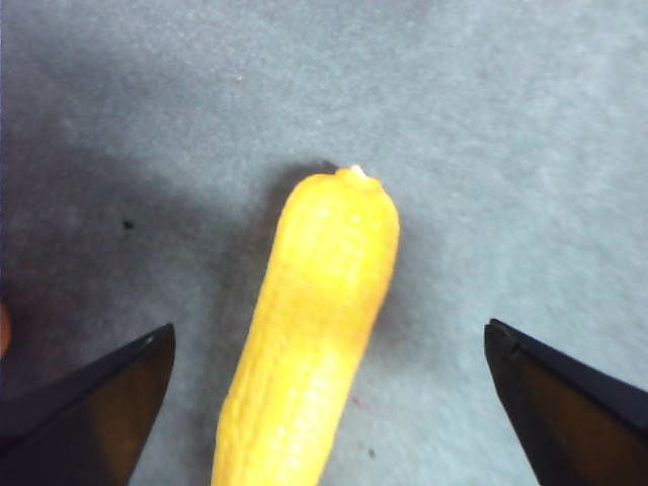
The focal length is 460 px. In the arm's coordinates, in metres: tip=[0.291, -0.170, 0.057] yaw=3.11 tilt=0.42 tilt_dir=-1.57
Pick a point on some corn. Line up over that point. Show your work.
Corn: pixel (309, 335)
Where the gripper would land: (332, 332)
Error right in the image ≈ -0.007 m
Error up in the image ≈ -0.001 m
Image right, in the arm's axes = (cos(yaw), sin(yaw)) = (cos(3.11), sin(3.11)) = (-1.000, 0.032)
Image up, in the arm's axes = (-sin(yaw), cos(yaw)) = (-0.032, -1.000)
Move = error right × image right + error up × image up = -0.007 × (-1.000, 0.032) + (-0.001) × (-0.032, -1.000) = (0.007, 0.001) m
Goal = tip + move = (0.291, -0.170) + (0.007, 0.001) = (0.298, -0.169) m
Distance to move = √(0.007² + 0.001²) = 0.007 m
Lined up already (within 0.02 m)? 0.007 < 0.02, so yes
